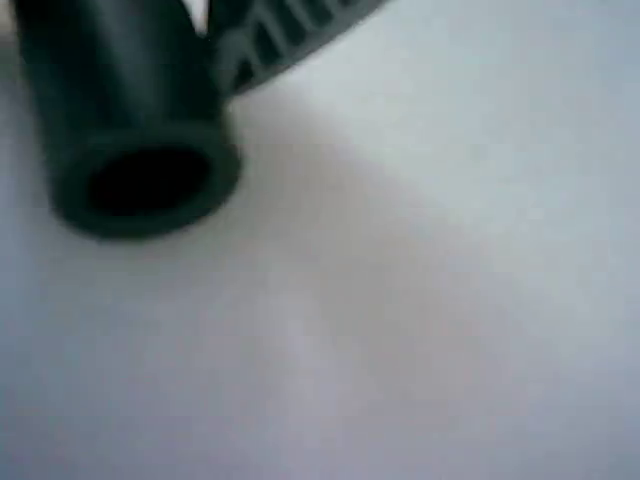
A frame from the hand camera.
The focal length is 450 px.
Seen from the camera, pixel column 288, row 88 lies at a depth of 12 cm.
